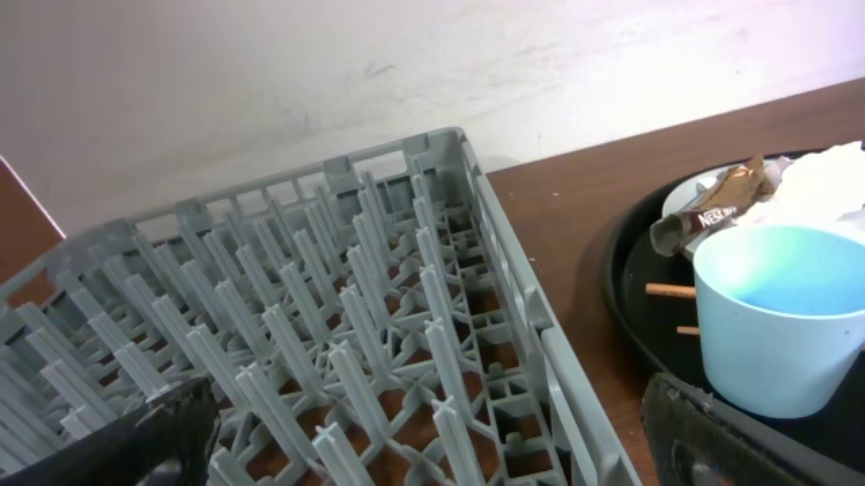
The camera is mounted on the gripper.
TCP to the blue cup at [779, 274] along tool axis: 13.8 cm
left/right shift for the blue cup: Right 19.1 cm
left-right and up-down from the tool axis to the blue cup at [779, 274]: Right 19.1 cm / down 4.8 cm
